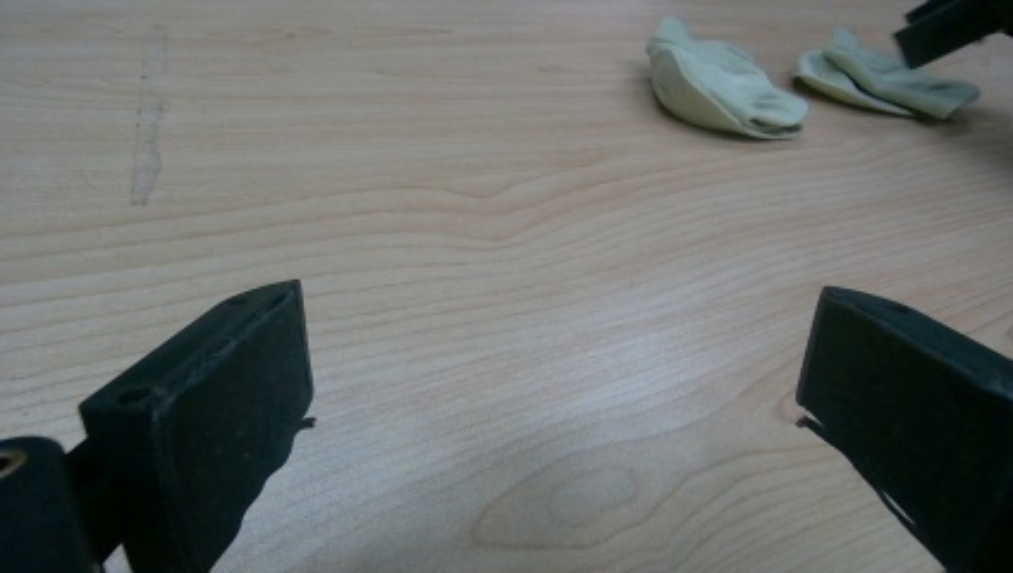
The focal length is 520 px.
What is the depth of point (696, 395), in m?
0.16
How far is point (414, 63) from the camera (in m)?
0.28
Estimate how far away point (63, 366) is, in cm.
13.4
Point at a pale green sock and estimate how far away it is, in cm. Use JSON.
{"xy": [715, 89], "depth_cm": 27.3}
